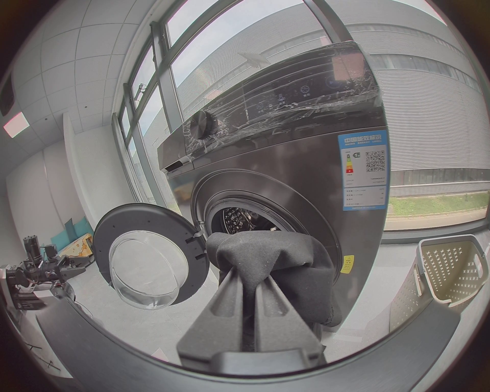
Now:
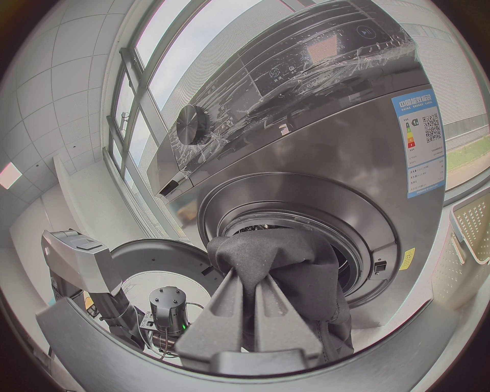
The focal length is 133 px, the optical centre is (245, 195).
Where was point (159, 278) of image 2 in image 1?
[147, 237]
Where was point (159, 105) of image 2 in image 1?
[177, 82]
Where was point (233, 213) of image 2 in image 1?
[220, 195]
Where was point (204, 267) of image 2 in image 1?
[188, 236]
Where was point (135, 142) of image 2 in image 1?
[146, 113]
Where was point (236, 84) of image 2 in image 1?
[236, 105]
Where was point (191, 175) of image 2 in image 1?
[193, 160]
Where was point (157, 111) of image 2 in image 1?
[174, 88]
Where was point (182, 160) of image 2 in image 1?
[190, 148]
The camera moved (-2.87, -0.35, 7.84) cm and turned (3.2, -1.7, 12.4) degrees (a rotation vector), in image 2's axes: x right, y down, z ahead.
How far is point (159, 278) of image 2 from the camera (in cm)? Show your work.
Match in image 1: (147, 237)
Lens distortion: too large to triangulate
Estimated depth ≈ 28.5 cm
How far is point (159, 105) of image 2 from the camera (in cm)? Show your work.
Match in image 1: (177, 82)
Lens distortion: too large to triangulate
Estimated depth ≈ 107.2 cm
